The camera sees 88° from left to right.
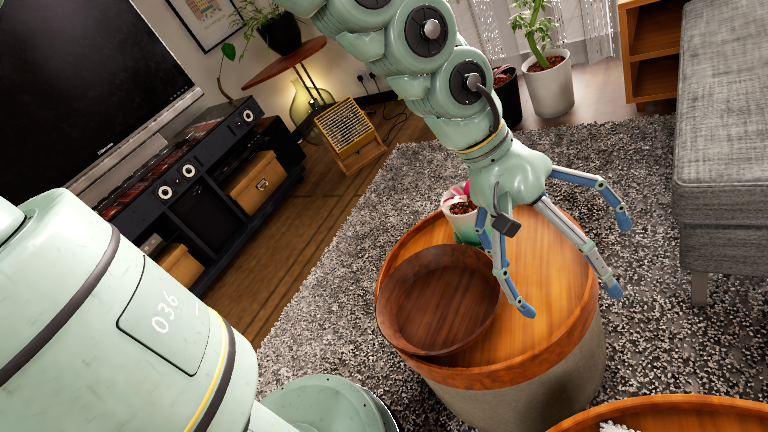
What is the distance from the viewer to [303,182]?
2.278 m

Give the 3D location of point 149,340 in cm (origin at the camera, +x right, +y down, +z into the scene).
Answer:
(-25.9, 13.7, 43.8)

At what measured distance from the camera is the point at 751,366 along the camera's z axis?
30.85 inches

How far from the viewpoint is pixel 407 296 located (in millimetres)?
886

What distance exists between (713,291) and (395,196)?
1.120m

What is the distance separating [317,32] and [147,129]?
47.34 inches

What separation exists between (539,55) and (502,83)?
0.170m

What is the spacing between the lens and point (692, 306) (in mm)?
910

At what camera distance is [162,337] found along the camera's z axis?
1.486ft

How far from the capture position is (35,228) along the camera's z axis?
0.378 m

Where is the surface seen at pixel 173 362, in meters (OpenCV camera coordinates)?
(-0.242, 0.169, 0.457)

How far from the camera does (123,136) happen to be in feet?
5.588

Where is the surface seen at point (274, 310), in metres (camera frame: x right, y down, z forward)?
(-0.432, 0.373, 1.566)

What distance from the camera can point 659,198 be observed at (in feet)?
3.789

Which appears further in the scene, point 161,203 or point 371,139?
point 371,139

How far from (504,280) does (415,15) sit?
11.91 inches

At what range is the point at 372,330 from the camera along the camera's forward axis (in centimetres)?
125.7

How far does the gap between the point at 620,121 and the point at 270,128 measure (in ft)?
5.729

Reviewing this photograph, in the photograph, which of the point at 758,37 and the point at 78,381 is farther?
the point at 758,37

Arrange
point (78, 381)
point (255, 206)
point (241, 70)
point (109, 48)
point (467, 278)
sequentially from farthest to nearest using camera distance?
point (241, 70) → point (255, 206) → point (109, 48) → point (467, 278) → point (78, 381)

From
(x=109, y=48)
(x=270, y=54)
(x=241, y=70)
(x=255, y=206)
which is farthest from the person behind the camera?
(x=270, y=54)

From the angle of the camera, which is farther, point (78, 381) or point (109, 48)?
point (109, 48)

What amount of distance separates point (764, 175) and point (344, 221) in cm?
141.3
